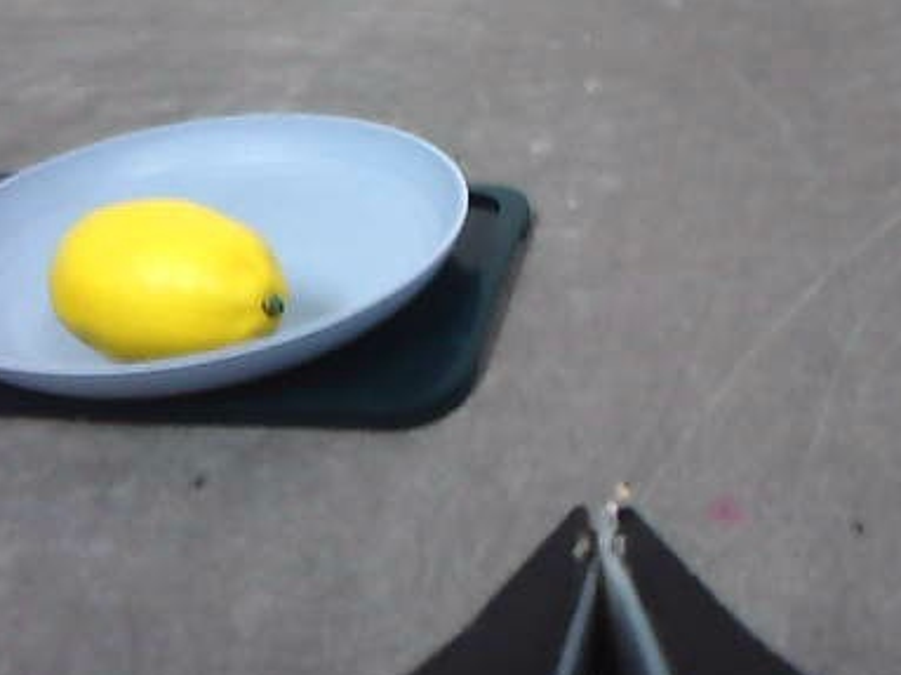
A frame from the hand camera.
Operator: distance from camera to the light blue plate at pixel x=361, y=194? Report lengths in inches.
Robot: 17.7 inches
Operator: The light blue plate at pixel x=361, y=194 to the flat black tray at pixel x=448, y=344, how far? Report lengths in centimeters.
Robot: 11.0 centimeters
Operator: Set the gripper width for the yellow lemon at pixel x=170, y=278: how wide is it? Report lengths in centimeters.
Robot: 7.0 centimeters
